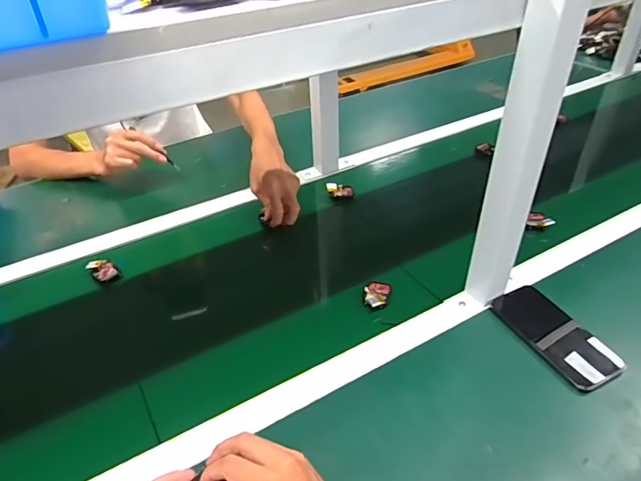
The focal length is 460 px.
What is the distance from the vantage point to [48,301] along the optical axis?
787mm

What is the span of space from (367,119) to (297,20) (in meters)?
1.139

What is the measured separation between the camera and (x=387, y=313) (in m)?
0.652

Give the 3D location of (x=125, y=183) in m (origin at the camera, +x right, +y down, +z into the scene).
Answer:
(-0.436, -0.127, 1.034)

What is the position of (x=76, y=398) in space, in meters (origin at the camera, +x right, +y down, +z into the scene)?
(-0.453, 0.293, 0.857)

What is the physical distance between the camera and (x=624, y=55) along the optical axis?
1.175 meters

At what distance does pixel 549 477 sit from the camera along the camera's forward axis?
1.536 ft

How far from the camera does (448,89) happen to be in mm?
1249

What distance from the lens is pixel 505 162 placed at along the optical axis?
53.0 centimetres

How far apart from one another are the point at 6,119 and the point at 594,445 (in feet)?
1.955

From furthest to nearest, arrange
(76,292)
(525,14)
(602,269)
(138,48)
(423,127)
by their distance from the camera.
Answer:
(423,127) > (76,292) > (602,269) > (525,14) > (138,48)

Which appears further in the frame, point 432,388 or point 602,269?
point 602,269

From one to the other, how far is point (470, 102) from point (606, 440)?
93.8 cm

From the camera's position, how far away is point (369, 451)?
0.505 meters

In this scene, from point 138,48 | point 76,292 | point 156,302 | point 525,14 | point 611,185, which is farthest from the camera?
point 156,302

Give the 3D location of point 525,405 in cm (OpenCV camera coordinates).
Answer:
(23.3, 18.7, 53.0)

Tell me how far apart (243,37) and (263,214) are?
1.644 feet

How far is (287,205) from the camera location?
30.40 inches

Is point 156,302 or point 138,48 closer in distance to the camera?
point 138,48

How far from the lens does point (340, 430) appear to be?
525mm

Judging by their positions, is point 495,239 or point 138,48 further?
point 495,239

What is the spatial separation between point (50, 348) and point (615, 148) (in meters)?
1.469

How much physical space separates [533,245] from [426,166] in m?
0.371
